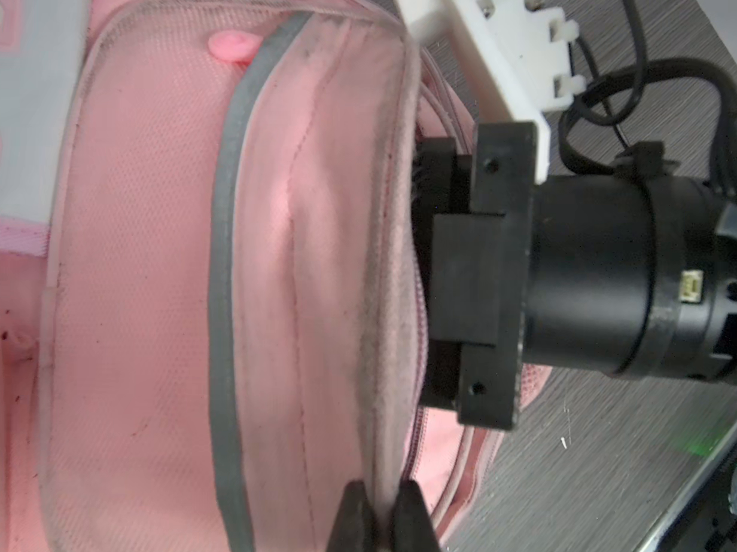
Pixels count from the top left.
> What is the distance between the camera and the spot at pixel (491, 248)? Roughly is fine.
97 millimeters
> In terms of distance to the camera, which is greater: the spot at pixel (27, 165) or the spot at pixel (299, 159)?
the spot at pixel (27, 165)
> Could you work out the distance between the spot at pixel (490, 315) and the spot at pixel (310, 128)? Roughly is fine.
65 millimeters
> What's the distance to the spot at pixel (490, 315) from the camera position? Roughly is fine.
101 millimeters
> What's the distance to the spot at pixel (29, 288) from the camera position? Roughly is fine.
131 millimeters
